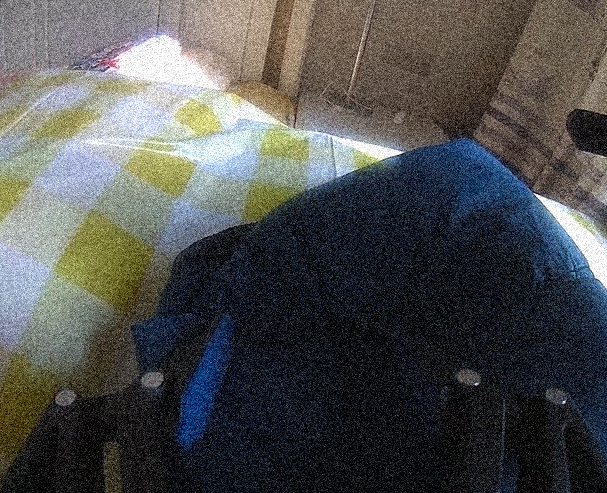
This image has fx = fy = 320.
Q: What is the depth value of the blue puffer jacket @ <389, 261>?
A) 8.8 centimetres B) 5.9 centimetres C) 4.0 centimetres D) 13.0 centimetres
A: D
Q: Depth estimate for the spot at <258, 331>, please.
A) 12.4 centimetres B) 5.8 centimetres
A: A
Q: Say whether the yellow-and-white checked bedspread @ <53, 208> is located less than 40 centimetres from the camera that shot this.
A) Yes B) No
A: A
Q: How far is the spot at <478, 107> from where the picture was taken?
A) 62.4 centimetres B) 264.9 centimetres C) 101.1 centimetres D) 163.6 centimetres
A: C
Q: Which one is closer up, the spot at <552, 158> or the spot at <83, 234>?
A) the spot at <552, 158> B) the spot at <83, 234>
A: B
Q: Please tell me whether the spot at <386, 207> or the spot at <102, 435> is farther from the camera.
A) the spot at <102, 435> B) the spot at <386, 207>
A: B
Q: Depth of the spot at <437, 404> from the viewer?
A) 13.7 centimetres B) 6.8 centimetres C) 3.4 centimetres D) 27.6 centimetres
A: B
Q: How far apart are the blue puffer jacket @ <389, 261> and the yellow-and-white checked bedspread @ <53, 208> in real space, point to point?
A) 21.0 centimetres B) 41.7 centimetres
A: A
